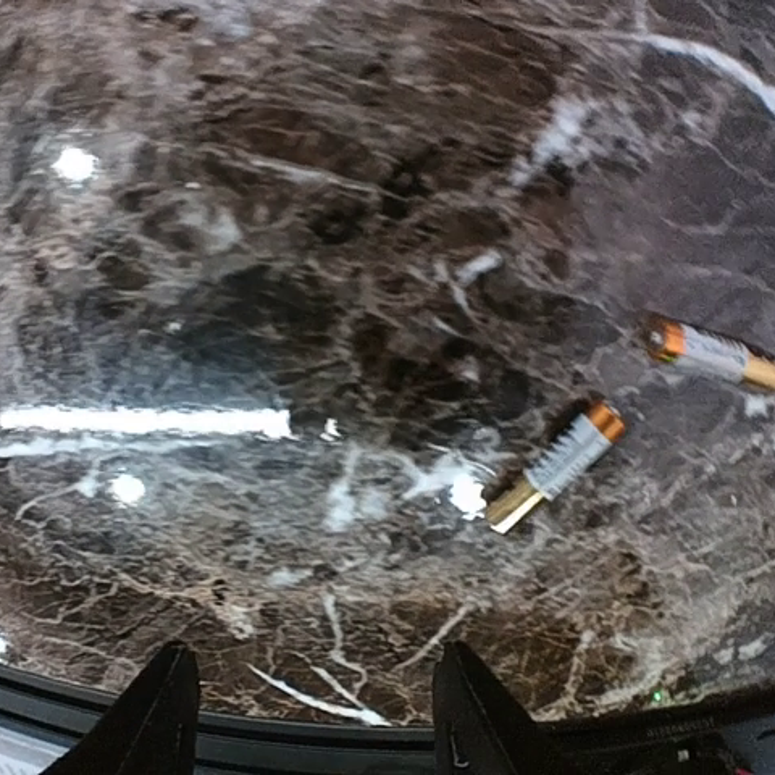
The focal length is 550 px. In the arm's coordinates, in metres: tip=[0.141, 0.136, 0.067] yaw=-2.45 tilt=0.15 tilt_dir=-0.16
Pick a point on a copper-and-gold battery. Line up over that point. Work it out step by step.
Copper-and-gold battery: at (691, 347)
Where the gripper would land: (340, 508)
Gap right in the picture ~ 0.086 m
Gap up in the picture ~ 0.052 m
Picture right, in the arm's axes = (cos(yaw), sin(yaw)) = (cos(-2.45), sin(-2.45)) = (-0.770, -0.638)
Picture up, in the arm's axes = (-sin(yaw), cos(yaw)) = (0.638, -0.770)
Move = gap right * picture right + gap up * picture up = 0.086 * (-0.770, -0.638) + 0.052 * (0.638, -0.770) = (-0.033, -0.095) m
Goal = tip + move = (0.141, 0.136) + (-0.033, -0.095) = (0.108, 0.041) m
Length of the move = sqrt((-0.033)**2 + (-0.095)**2) = 0.101 m
Lined up to begin with (within 0.02 m)? 0.101 >= 0.02, so no
